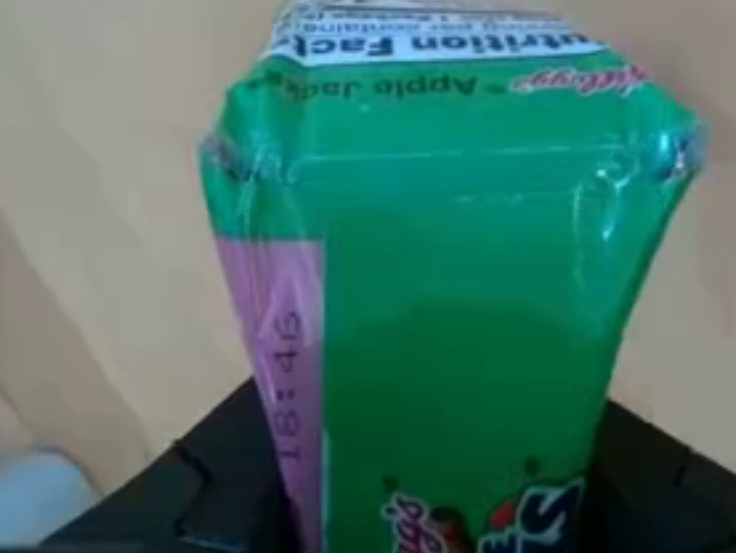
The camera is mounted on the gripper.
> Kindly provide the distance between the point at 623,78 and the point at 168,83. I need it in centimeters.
Straight line: 29 cm.
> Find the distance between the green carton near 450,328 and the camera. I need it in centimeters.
Roughly 7 cm.
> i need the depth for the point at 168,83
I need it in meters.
Looks like 0.33 m.
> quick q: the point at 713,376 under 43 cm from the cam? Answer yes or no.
yes
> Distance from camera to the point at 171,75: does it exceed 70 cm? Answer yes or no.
no
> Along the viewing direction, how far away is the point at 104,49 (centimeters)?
Looks like 33 cm.
